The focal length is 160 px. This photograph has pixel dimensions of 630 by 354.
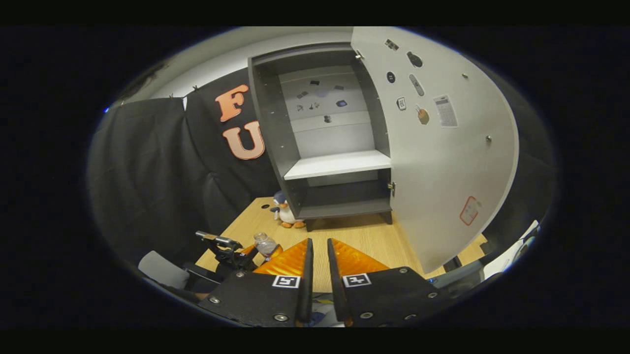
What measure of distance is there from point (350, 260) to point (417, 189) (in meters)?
0.308

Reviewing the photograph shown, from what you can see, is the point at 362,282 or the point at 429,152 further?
the point at 429,152

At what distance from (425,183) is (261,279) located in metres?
0.334

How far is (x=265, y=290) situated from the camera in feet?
0.190

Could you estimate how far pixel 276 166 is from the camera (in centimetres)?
48.5

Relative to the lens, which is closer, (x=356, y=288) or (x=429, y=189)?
(x=356, y=288)

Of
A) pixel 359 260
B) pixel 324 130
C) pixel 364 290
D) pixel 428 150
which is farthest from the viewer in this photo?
pixel 324 130

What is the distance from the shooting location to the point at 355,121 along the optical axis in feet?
2.560

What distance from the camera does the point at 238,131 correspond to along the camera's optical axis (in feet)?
3.105

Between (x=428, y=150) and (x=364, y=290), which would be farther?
(x=428, y=150)

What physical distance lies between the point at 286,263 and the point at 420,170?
1.071 ft

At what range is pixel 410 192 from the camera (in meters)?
0.358

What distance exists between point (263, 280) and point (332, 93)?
895 mm

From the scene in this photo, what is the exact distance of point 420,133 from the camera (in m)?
0.245

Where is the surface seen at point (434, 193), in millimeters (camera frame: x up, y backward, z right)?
(-28, -239, 230)

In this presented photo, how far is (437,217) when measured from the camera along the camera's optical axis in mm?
231

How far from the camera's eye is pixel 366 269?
8.4cm

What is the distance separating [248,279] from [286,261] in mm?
37

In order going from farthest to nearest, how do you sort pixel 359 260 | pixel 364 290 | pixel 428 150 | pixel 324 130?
1. pixel 324 130
2. pixel 428 150
3. pixel 359 260
4. pixel 364 290

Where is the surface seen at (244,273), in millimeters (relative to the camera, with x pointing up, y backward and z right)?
(-63, -71, -43)

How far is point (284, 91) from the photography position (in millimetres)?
679

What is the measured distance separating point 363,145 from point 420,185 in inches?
22.69

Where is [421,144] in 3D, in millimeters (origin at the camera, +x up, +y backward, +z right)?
(82, -253, 210)
